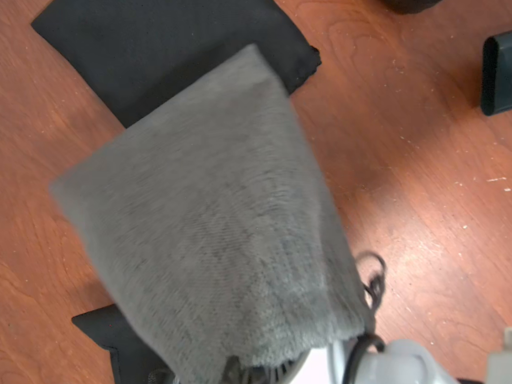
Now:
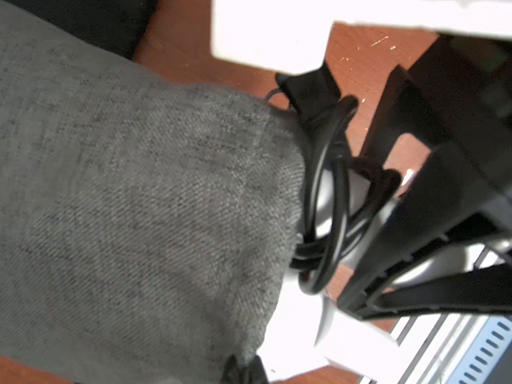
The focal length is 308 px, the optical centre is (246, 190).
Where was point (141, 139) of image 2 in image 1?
moved
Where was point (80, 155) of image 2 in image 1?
moved
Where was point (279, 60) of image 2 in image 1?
moved
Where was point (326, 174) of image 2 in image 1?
moved
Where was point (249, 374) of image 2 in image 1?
on the gripper
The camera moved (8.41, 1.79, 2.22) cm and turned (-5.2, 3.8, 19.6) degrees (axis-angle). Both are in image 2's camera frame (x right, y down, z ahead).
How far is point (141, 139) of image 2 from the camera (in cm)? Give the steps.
In image 1: it moved, so can't triangulate
Depth by eye ≈ 10.6 cm
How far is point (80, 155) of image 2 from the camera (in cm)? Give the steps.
In image 1: it moved, so can't triangulate
Depth by eye ≈ 11.0 cm
